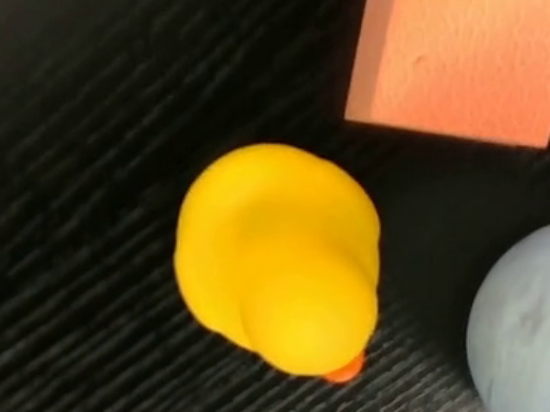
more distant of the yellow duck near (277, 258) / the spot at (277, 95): the spot at (277, 95)
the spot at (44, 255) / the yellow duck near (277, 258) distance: 71 mm
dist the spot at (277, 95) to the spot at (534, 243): 70 mm
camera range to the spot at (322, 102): 229 mm
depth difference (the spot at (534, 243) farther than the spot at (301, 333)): 39 mm
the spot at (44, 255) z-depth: 225 mm
